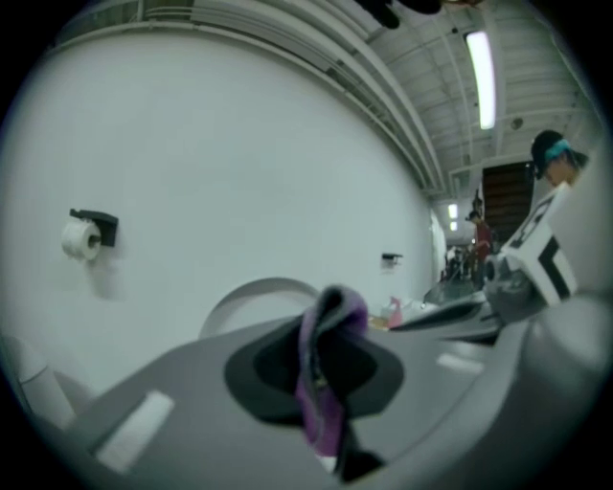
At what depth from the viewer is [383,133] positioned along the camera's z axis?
4.739 ft

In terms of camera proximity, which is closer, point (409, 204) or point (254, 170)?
point (254, 170)

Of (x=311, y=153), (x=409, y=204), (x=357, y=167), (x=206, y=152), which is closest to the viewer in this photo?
(x=206, y=152)

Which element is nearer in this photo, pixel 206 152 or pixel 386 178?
pixel 206 152

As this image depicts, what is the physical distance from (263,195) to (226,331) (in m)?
0.500

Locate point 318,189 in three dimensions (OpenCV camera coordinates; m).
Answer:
(0.057, -0.308, 0.741)

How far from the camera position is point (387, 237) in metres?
1.198

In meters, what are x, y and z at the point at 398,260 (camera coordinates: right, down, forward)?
(0.940, 0.152, 1.340)

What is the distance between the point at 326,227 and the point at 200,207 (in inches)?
22.73

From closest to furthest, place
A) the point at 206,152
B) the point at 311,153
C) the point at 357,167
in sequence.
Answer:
1. the point at 206,152
2. the point at 311,153
3. the point at 357,167

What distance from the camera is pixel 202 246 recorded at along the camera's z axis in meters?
0.428

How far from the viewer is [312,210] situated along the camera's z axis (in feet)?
2.332

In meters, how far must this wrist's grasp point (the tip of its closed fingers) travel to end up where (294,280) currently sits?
0.209

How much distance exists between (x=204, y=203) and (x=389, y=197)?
1498 millimetres

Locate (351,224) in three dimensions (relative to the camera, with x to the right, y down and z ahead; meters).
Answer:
(0.273, -0.138, 0.885)

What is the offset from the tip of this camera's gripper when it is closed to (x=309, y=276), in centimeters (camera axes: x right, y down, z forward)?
(0.2, 9.1, 57.1)

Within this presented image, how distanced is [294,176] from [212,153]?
37.4 cm

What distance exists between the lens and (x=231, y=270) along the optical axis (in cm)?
48.1

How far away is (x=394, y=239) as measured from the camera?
4.244 ft

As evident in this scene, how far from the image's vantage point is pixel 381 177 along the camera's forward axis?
4.033 feet

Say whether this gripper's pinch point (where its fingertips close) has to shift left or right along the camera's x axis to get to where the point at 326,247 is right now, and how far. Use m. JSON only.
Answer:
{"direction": "right", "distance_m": 0.088}

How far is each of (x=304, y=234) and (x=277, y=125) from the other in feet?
1.933

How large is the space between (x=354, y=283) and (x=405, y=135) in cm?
196.1

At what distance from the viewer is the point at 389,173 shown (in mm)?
1371

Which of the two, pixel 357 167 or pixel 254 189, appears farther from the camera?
pixel 357 167

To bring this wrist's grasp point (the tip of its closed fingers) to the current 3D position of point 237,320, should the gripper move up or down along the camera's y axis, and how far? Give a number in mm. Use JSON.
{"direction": "down", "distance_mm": 97}

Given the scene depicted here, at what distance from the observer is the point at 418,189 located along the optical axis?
2.221 m
